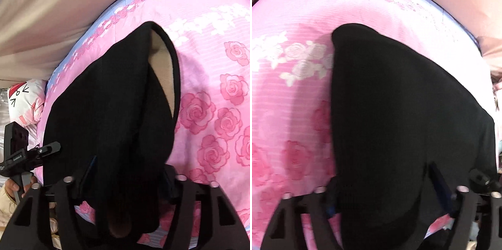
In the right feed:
Prompt: What's the depth to the black pants seen at (401,121) (centimeters)? Digits only.
Response: 10.9

Prompt: Give me the depth of the point at (334,130). Use centimeters. Digits only.
Response: 10.1

Prompt: What is the distance between the camera and the point at (390,175) (centimeters)? Digits only.
Response: 9.8

Prompt: Kindly provide the distance between the black pants seen at (401,121) and the point at (360,119). Use centimeters. Digits only.
Response: 3.6

